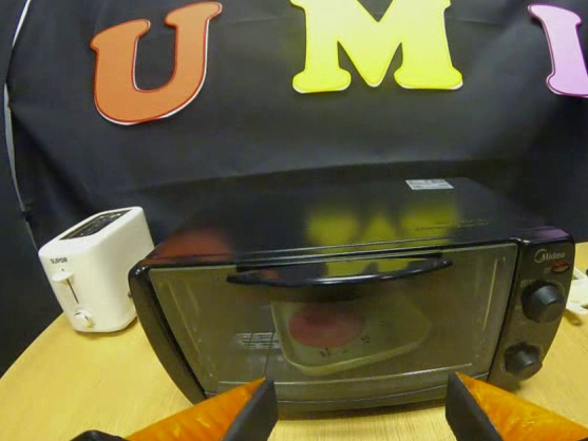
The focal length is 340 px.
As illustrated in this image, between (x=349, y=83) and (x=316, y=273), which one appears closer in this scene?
(x=316, y=273)

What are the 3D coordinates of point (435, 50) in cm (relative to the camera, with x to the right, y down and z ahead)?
(26.4, -40.6, 56.4)

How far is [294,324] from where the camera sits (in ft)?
0.751

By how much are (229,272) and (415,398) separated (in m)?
0.205

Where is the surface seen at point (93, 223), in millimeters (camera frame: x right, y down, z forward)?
(-346, -3, 502)

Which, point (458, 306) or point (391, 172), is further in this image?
point (391, 172)

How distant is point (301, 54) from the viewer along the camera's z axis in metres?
0.584

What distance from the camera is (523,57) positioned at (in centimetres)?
52.8

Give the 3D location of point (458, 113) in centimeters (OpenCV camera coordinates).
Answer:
(31.7, -25.3, 58.6)

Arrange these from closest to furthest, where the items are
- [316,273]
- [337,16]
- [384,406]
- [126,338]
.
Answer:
1. [316,273]
2. [384,406]
3. [126,338]
4. [337,16]

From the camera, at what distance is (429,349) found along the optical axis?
0.738 ft

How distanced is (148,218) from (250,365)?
517 mm

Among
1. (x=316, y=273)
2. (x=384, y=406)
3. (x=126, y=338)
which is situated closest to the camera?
(x=316, y=273)

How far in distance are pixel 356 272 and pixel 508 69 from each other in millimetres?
673

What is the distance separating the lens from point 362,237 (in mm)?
219

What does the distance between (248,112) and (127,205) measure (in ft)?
1.085

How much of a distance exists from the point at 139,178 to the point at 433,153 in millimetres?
596

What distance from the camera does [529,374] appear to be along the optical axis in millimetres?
208

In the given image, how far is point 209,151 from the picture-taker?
634 mm

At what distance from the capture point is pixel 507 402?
3.59 inches

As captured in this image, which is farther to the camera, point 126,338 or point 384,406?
point 126,338

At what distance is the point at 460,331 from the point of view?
214 millimetres

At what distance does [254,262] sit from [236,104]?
50.2 centimetres
